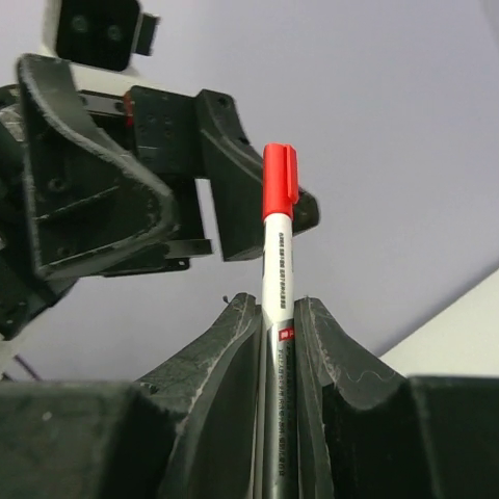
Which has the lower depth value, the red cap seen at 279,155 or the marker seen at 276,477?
the marker
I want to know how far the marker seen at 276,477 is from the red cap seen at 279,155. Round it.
~12 centimeters
